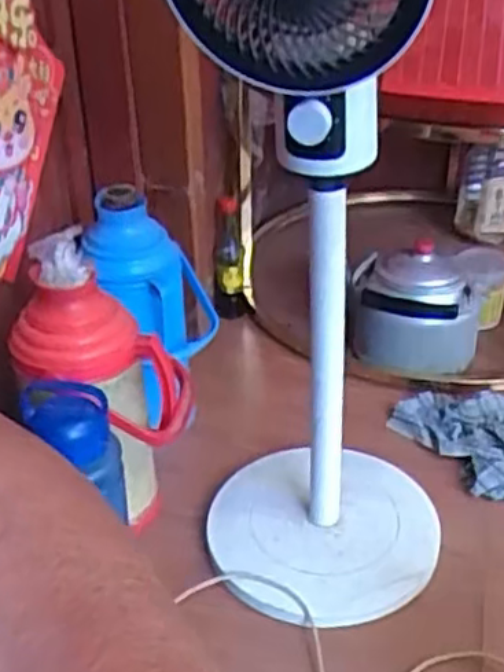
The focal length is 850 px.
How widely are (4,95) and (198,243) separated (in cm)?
43.4

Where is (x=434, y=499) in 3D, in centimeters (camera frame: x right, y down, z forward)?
(25.5, 22.8, 116.2)

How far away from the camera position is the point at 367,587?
1000 millimetres

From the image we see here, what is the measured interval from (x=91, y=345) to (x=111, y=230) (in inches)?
7.50

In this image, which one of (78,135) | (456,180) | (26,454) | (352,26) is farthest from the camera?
(456,180)

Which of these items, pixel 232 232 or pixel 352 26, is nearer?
pixel 352 26

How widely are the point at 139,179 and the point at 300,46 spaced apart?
2.087ft

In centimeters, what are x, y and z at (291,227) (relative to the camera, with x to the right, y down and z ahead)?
(8.5, -22.8, 177.8)

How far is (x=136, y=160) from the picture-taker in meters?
1.262

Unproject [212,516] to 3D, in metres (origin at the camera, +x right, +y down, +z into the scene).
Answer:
(-0.053, 0.241, 1.136)

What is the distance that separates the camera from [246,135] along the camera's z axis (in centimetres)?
147.4

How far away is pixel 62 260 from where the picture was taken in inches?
37.25

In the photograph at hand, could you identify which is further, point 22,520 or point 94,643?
point 22,520

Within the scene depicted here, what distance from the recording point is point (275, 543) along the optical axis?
1.063 metres

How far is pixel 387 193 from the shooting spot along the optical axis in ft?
6.216

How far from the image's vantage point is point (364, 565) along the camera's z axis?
1018mm

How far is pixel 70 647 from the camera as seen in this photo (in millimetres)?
263

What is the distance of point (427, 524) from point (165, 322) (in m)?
0.439

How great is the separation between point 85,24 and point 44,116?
0.443 ft

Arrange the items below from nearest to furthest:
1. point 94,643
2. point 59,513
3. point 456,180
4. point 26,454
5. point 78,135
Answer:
point 94,643 → point 59,513 → point 26,454 → point 78,135 → point 456,180

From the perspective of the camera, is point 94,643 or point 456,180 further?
point 456,180

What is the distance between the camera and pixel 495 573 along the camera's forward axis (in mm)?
1054

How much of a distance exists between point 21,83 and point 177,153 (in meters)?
0.283
